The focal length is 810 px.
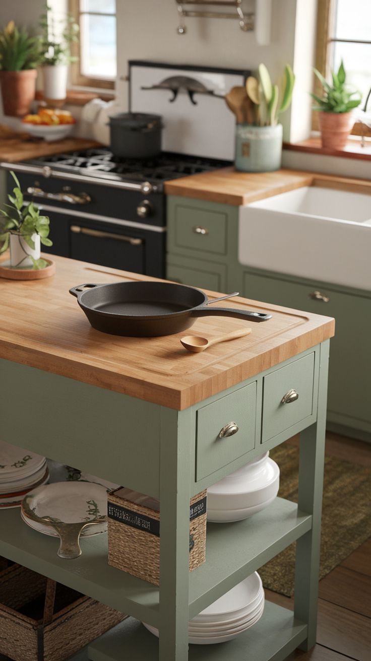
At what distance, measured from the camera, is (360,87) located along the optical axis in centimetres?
389

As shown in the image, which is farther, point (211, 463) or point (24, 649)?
point (24, 649)

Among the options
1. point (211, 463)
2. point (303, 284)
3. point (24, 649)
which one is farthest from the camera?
point (303, 284)

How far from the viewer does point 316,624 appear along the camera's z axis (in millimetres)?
2213

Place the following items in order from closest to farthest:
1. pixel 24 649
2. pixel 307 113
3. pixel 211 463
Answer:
1. pixel 211 463
2. pixel 24 649
3. pixel 307 113

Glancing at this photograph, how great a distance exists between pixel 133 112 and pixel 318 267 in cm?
181

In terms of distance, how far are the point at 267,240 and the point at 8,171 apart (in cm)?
158

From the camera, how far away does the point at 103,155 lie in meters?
4.42

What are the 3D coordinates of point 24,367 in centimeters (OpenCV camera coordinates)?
(-35, 8, 178)

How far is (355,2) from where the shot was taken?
3838 millimetres

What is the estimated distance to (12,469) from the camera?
84.4 inches

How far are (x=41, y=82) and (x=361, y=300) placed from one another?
9.07ft

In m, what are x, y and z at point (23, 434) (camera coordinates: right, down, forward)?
(-0.37, 0.24, 1.85)

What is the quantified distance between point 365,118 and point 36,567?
2.80 metres

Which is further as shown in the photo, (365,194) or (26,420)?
(365,194)

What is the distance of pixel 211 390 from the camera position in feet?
5.23

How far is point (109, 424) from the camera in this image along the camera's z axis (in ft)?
5.48

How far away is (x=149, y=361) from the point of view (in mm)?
1657

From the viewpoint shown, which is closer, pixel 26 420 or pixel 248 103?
pixel 26 420

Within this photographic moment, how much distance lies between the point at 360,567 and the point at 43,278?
4.41 feet

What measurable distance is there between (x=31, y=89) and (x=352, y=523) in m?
3.36

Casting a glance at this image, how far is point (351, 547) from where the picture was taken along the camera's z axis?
2.65 m

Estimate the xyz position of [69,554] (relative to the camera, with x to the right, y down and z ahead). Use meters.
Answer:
(-0.27, 0.52, 1.87)
